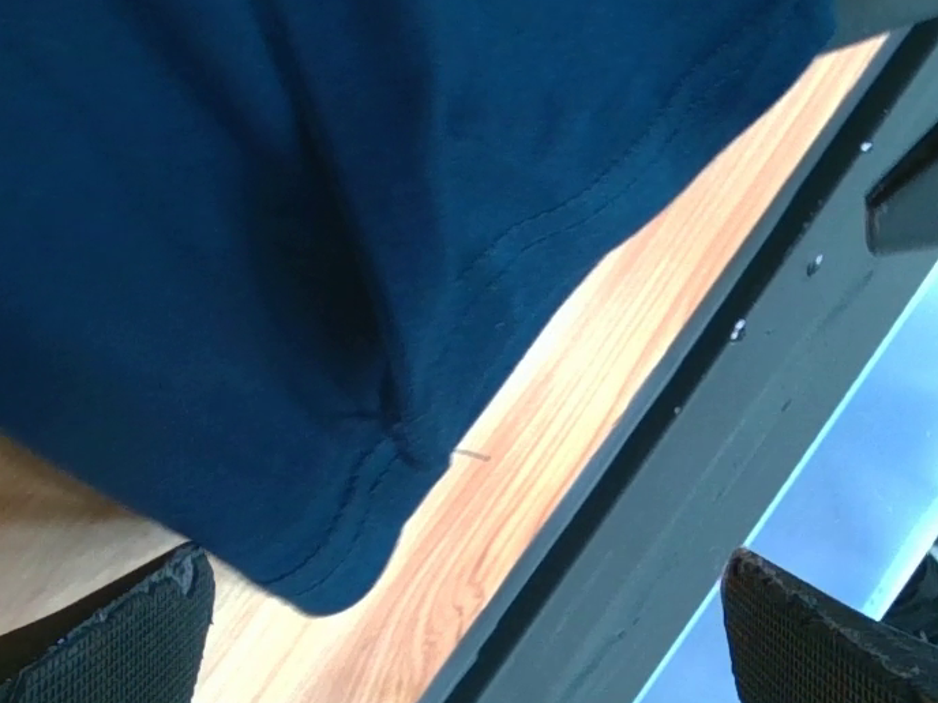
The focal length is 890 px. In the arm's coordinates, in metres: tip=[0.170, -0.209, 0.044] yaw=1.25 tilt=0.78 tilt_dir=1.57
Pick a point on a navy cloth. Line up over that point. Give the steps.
Navy cloth: at (203, 200)
Going straight down, the gripper lands at: (362, 490)
Offset right in the image ≈ -0.017 m
Offset up in the image ≈ 0.059 m
Image right, in the arm's axes = (cos(yaw), sin(yaw)) = (cos(1.25), sin(1.25)) = (0.315, 0.949)
Image up, in the arm's axes = (-sin(yaw), cos(yaw)) = (-0.949, 0.315)
Move = offset right × image right + offset up × image up = -0.017 × (0.315, 0.949) + 0.059 × (-0.949, 0.315) = (-0.061, 0.002) m
Target = tip + move = (0.170, -0.209) + (-0.061, 0.002) = (0.109, -0.207) m
Distance to move = √((-0.061)² + 0.002²) = 0.061 m
Lined up before moving (within 0.02 m)? 0.061 ≥ 0.02, so no
